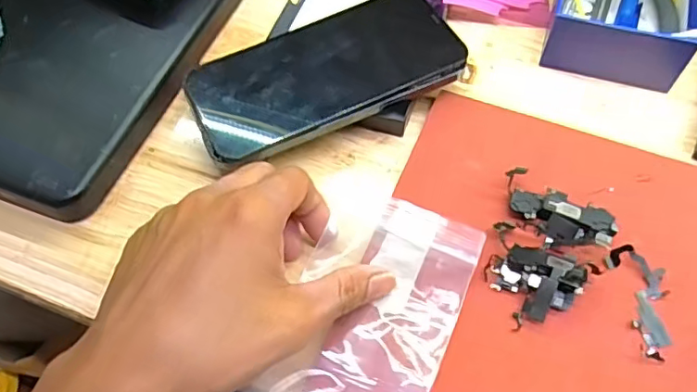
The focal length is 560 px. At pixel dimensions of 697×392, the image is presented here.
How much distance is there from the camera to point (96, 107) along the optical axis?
0.324 metres

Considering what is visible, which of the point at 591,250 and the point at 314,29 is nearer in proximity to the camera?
the point at 591,250

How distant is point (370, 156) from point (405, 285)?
0.087 m

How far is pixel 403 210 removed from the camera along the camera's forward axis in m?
0.291

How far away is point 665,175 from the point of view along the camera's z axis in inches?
11.94

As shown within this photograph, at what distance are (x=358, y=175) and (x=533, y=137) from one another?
10.5cm

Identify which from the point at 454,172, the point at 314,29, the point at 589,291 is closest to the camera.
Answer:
the point at 589,291

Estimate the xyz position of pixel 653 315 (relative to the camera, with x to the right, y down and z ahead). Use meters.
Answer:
(0.149, 0.058, 0.266)

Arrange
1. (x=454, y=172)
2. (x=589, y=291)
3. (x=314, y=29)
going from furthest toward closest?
1. (x=314, y=29)
2. (x=454, y=172)
3. (x=589, y=291)

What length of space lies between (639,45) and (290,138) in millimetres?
212

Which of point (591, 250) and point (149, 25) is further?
point (149, 25)

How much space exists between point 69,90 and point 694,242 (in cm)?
35.7

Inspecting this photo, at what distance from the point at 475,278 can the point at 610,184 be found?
9.7 cm

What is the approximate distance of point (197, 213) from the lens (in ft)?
0.759

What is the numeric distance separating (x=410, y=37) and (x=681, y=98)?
6.66 inches

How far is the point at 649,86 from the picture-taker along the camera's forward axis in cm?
33.7

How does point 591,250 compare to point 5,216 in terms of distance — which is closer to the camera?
point 591,250

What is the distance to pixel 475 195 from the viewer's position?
0.301m

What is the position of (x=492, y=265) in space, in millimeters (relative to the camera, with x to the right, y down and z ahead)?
(74, 35, 281)

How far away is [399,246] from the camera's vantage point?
0.288 m

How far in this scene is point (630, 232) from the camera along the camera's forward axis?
28.5 centimetres

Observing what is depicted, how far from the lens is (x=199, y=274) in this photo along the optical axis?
0.218m

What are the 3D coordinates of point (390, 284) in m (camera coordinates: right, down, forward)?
(0.021, 0.044, 0.273)
